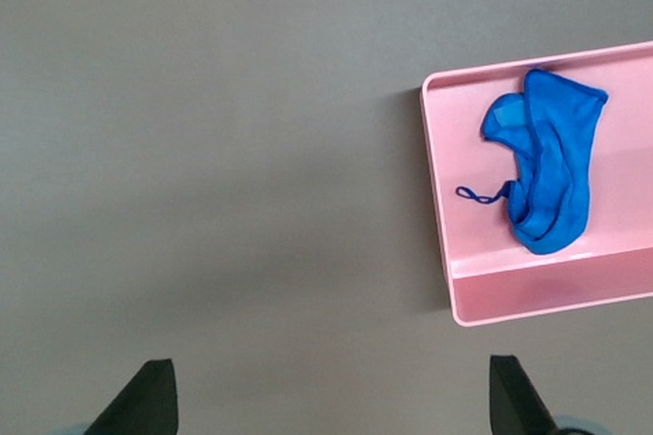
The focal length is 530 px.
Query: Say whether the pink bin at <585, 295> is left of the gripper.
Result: Nope.
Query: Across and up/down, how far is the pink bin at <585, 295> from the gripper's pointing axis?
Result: Right 23.2 cm, down 10.5 cm.
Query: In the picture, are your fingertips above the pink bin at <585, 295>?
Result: Nope.
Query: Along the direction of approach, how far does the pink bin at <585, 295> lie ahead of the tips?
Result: About 35.4 cm.
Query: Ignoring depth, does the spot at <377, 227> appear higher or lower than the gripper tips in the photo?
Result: Higher.
